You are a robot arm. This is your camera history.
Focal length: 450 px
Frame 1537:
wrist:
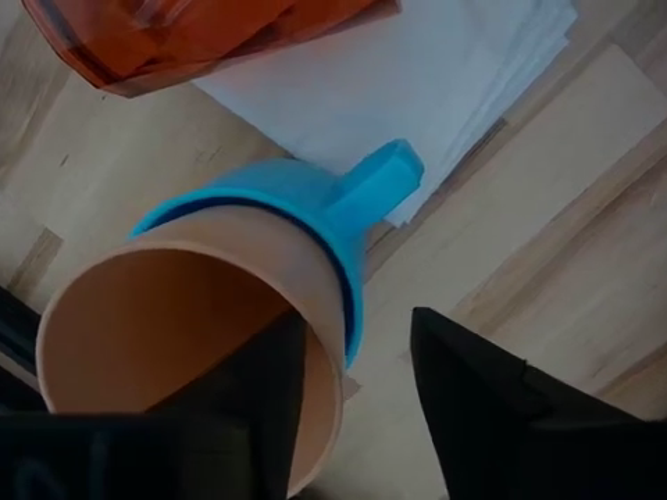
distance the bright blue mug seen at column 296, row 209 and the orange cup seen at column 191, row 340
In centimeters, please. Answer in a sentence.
A straight line from the bright blue mug seen at column 296, row 209 to the orange cup seen at column 191, row 340 would be 6.6 cm long.
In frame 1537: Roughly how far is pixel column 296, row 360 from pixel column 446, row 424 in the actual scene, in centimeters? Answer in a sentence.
Taking depth into account, pixel column 296, row 360 and pixel column 446, row 424 are 3.1 cm apart.
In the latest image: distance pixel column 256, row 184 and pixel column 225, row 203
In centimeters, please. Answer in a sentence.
The direct distance between pixel column 256, row 184 and pixel column 225, row 203 works out to 1.4 cm.
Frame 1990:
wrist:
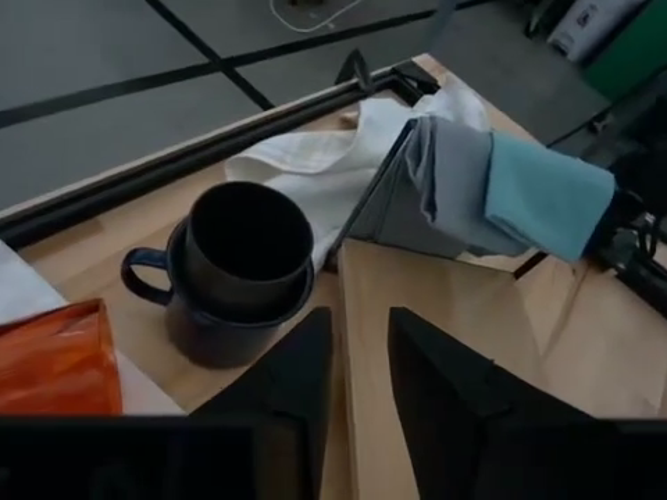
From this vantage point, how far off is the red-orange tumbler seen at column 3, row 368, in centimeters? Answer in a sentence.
The red-orange tumbler seen at column 3, row 368 lies at roughly 22.9 cm from the camera.
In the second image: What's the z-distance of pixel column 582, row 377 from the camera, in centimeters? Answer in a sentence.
Seen from the camera, pixel column 582, row 377 lies at a depth of 49.6 cm.
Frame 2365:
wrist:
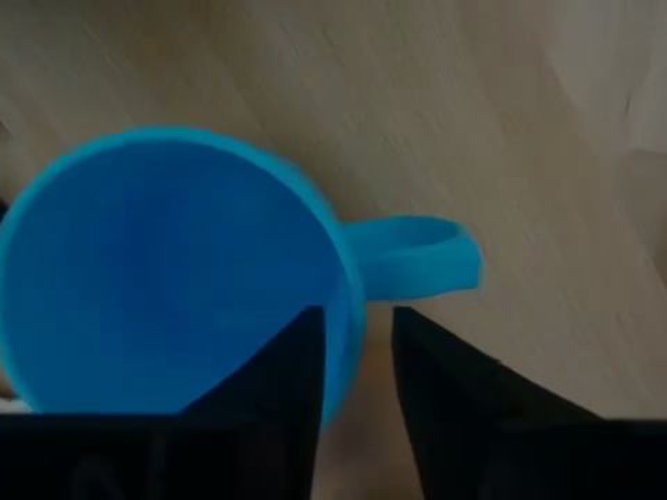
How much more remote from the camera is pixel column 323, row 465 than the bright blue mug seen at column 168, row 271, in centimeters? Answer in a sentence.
The camera's distance to pixel column 323, row 465 is greater than its distance to the bright blue mug seen at column 168, row 271 by 7.4 cm.
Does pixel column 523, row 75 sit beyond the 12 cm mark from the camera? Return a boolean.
true
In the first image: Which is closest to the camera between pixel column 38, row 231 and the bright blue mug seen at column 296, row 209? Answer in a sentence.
Between pixel column 38, row 231 and the bright blue mug seen at column 296, row 209, the lens is nearest to the bright blue mug seen at column 296, row 209.
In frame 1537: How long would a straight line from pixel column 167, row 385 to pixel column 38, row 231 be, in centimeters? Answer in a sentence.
The direct distance between pixel column 167, row 385 and pixel column 38, row 231 works out to 16.8 cm.
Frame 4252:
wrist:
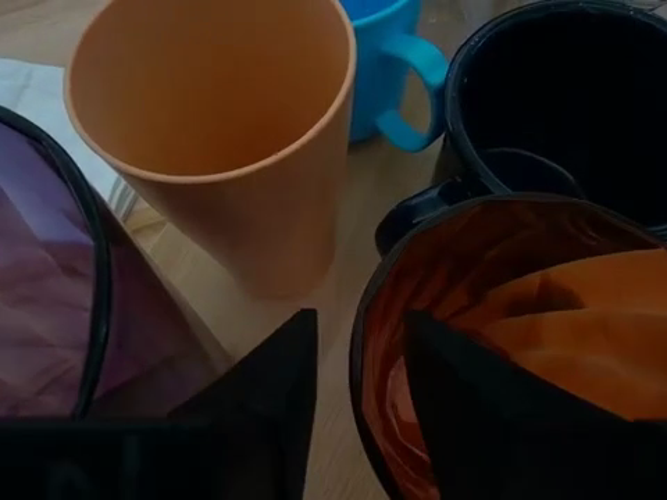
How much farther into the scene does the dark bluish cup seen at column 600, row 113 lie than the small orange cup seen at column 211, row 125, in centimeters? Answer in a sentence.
The camera's distance to the dark bluish cup seen at column 600, row 113 is greater than its distance to the small orange cup seen at column 211, row 125 by 3.0 cm.
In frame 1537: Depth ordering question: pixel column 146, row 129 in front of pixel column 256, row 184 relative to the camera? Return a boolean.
false
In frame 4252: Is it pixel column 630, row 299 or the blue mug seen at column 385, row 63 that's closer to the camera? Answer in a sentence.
Comparing how far pixel column 630, row 299 and the blue mug seen at column 385, row 63 are from the camera, the nearer is pixel column 630, row 299.
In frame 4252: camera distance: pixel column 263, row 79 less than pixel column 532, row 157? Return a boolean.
true
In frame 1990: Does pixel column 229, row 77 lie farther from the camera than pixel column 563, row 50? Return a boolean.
false
